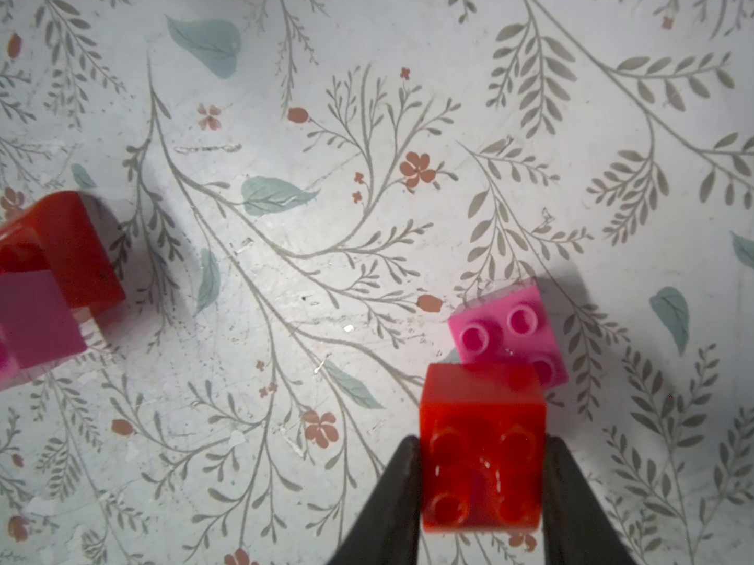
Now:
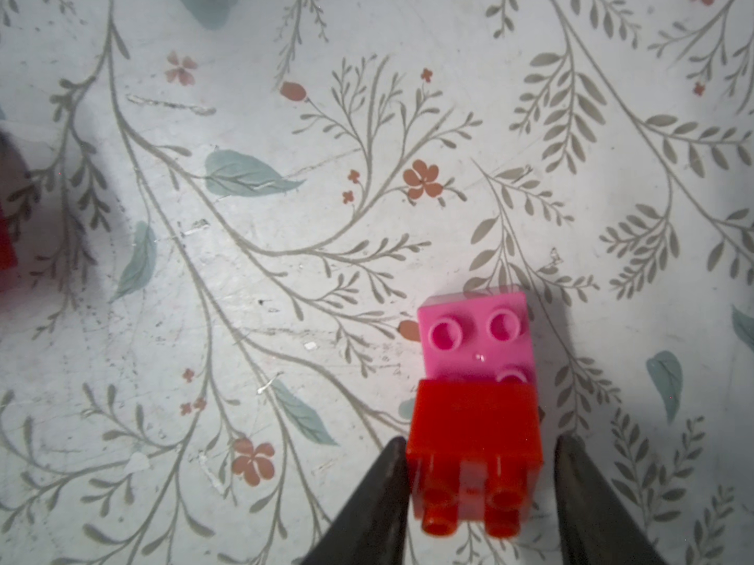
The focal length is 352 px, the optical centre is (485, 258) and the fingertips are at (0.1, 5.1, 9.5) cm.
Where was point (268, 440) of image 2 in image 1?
[329, 410]
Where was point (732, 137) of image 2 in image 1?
[710, 63]
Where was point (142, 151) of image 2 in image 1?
[194, 191]
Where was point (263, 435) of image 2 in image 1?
[324, 406]
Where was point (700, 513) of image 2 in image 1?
[724, 435]
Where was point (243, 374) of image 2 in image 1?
[300, 359]
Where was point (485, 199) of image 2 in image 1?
[475, 175]
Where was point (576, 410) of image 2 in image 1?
[587, 353]
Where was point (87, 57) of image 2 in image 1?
[141, 123]
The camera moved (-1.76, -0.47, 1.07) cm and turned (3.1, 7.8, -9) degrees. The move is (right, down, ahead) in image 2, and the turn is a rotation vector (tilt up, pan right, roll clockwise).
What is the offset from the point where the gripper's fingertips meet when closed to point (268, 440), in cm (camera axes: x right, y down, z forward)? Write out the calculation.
Same point in image 1: (329, 410)
Lens distortion: small, but non-square pixels can throw off triangulation
Estimated depth ≈ 12.1 cm
Right of the camera ≈ -7.4 cm
Down from the camera ≈ 5.9 cm
From the fingertips = (right, down, depth) - fingertips = (-7.4, 5.9, 12.1) - (0.1, 5.1, 9.5) = (-7.5, 0.8, 2.6) cm
Would the fingertips close on that exact spot? no
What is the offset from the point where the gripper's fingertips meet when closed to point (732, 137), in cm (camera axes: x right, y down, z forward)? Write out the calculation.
Same point in image 1: (710, 63)
Lens distortion: small
Without the rotation = (710, 63) rotated by (-3.1, -7.8, 9) degrees = (666, 131)
Parallax in x = 666 - 732 = -66 px
Pixels from centre = 666 - 485 = 181 px
Depth = (focal length * move right - pixels from centre * move ahead) / parallax = (352 * (-1.76) - 181 * 1.07) / (-66) = (-619.52 - 193.67) / (-66) = -813.19 / (-66) = 12.3 cm
Right of the camera ≈ 8.7 cm
Down from the camera ≈ -4.0 cm
From the fingertips = (right, down, depth) - fingertips = (8.7, -4.0, 12.3) - (0.1, 5.1, 9.5) = (8.6, -9.1, 2.8) cm
Would the fingertips close on that exact spot? no
